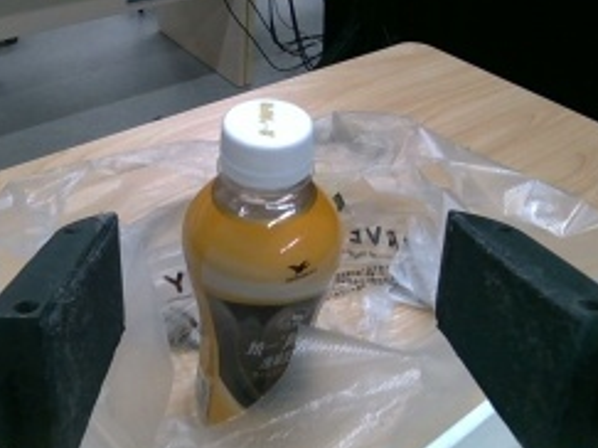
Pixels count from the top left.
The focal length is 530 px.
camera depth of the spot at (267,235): 6.9 inches
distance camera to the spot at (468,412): 8.1 inches
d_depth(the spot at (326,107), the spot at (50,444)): 17.5 inches
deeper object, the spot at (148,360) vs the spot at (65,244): The spot at (148,360)
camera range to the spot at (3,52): 72.1 inches
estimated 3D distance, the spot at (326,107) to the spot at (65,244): 17.7 inches
